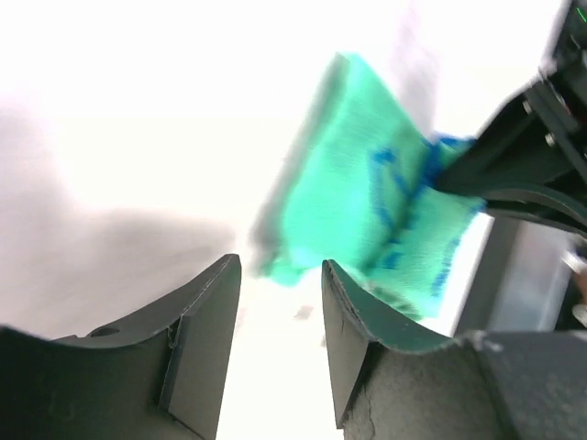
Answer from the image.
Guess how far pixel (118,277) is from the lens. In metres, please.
0.143m
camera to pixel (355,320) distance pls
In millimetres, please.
83mm
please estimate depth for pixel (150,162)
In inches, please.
5.6in
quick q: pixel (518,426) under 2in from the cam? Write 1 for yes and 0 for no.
1
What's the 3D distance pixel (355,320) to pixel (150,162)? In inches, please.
4.1in
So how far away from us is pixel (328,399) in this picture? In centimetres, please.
25.7cm
